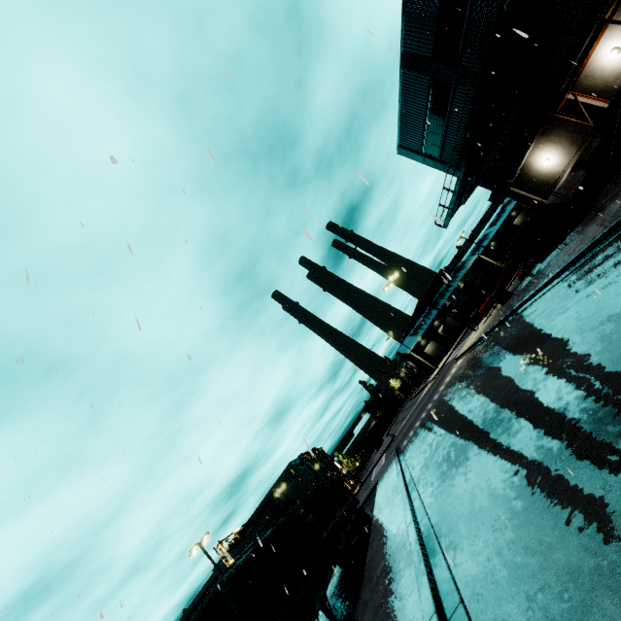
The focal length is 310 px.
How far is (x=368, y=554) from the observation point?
40.8 feet

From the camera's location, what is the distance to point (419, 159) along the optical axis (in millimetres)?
28644

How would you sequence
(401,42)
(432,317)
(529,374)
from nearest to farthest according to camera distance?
1. (529,374)
2. (401,42)
3. (432,317)

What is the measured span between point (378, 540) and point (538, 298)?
513 inches

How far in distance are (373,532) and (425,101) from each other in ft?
93.2

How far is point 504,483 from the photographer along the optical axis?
6.43 m

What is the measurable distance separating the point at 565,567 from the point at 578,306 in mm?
7870

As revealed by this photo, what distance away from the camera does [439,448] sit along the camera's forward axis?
14.2 metres

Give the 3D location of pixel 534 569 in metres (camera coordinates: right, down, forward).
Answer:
(3.03, 3.49, 4.17)

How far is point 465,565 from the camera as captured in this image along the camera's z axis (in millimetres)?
5852

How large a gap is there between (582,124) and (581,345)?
16.6m

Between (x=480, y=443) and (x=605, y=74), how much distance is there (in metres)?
20.2

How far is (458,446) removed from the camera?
37.8 feet

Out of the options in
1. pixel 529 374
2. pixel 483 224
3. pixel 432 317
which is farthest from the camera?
pixel 483 224

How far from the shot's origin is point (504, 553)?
4.97 meters

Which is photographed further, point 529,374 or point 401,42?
point 401,42

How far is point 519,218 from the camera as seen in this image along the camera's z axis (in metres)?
73.7

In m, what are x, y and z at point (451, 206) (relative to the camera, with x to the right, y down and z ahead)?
(12.18, -8.89, 26.48)

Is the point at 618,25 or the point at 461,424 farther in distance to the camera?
the point at 618,25

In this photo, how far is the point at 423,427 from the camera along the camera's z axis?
963 inches

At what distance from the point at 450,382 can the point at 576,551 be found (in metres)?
24.8

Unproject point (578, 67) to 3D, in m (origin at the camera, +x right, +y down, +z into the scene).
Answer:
(12.97, -11.68, 14.85)
